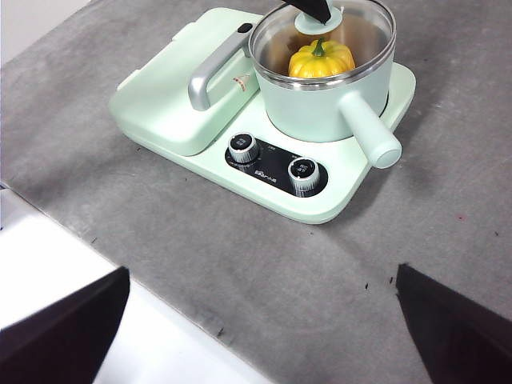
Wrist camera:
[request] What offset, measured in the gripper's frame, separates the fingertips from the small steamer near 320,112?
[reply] Right: 6.2 cm / up: 1.1 cm / forward: 28.5 cm.
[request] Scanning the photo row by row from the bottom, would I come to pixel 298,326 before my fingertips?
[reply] Yes.
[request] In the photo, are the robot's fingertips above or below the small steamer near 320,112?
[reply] Below.
